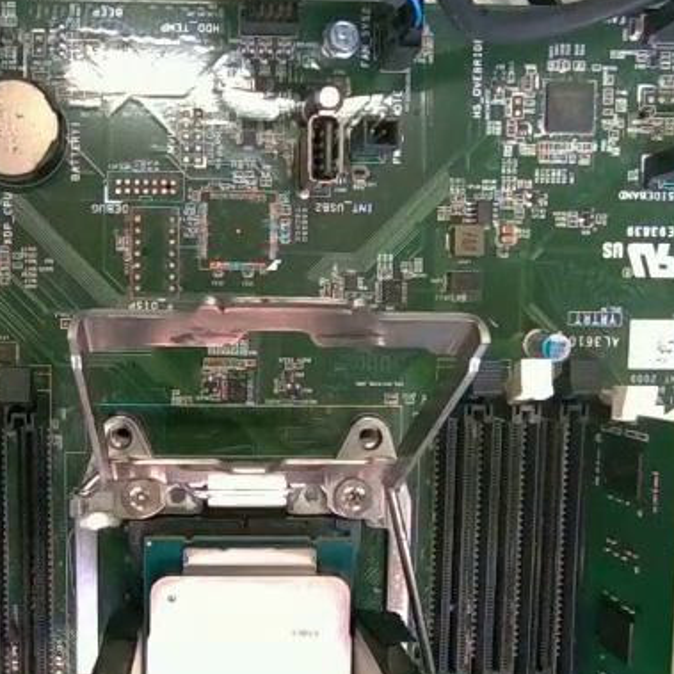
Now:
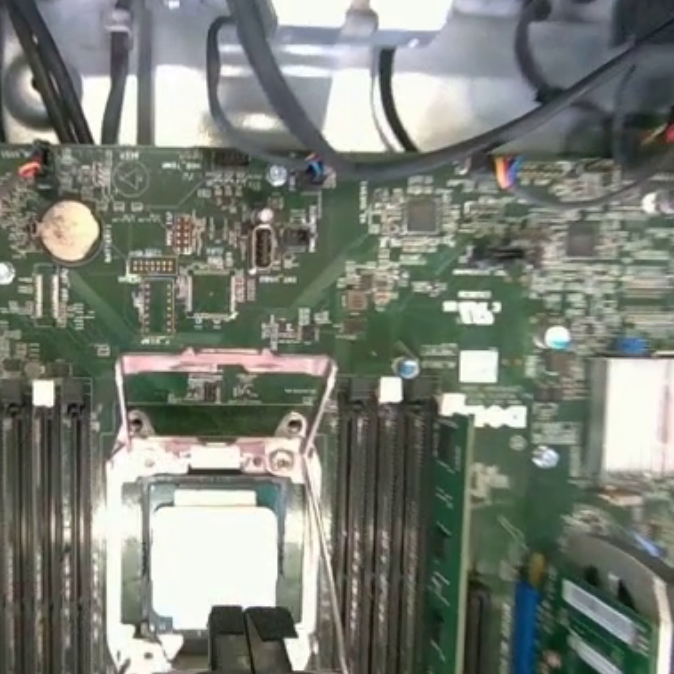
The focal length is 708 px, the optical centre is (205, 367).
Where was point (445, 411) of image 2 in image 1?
[625, 414]
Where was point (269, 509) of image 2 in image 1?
[335, 576]
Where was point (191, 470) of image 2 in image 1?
[208, 510]
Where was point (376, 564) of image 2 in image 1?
[499, 655]
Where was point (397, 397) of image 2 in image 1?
[545, 391]
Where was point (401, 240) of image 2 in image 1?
[535, 146]
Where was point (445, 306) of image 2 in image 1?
[605, 250]
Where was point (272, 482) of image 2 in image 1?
[339, 530]
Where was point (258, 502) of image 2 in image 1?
[318, 564]
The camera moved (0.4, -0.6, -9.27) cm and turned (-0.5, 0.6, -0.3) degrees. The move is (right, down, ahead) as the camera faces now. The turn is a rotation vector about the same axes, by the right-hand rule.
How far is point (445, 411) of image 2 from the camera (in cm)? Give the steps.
Match in image 1: (625, 414)
Lens distortion: small
With the camera's turn undone = (625, 414) rotated by (0.5, -0.6, 0.3) degrees = (615, 410)
Disparity in x = 615 - 445 = 170 px
Pixels from centre = 615 - 205 = 410 px
Depth = (focal length × move right - pixels from centre × move ahead) / disparity = (708 × 0.4 - 410 × (-9.27)) / 170 = (283.2 - (-3800.7)) / 170 = 4083.9 / 170 = 24.0 cm
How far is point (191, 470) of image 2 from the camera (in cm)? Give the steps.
Match in image 1: (208, 510)
Lens distortion: small
With the camera's turn undone = (208, 510) rotated by (0.5, -0.6, 0.3) degrees = (200, 504)
Disparity in y = 504 - 470 = 34 px
Pixels from centre = 504 - 367 = 137 px
Depth = (focal length × move down - pixels from centre × move ahead) / disparity = (708 × (-0.6) - 137 × (-9.27)) / 34 = (-424.8 - (-1269.99)) / 34 = 845.19 / 34 = 24.9 cm
